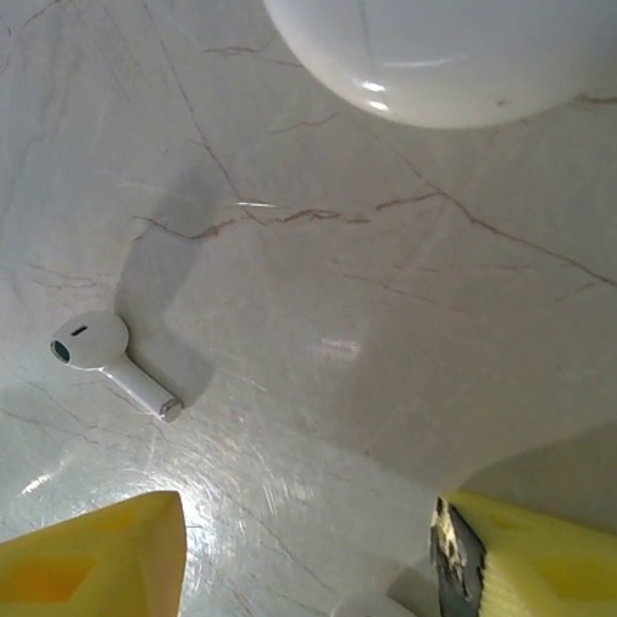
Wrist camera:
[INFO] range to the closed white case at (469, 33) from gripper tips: 75 mm.
